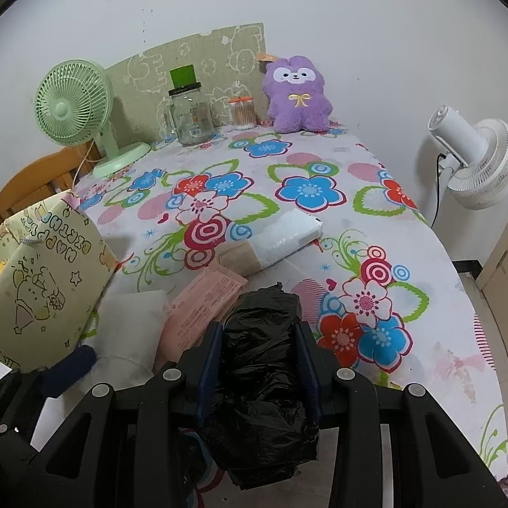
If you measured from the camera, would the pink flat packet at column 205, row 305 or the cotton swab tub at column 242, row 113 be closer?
the pink flat packet
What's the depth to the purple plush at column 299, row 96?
39.6cm
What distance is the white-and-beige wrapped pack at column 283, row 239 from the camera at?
19.5cm
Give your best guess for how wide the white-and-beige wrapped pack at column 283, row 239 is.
3.1cm
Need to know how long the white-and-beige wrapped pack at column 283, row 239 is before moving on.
8.7cm
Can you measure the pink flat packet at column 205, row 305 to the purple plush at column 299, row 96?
45.7cm
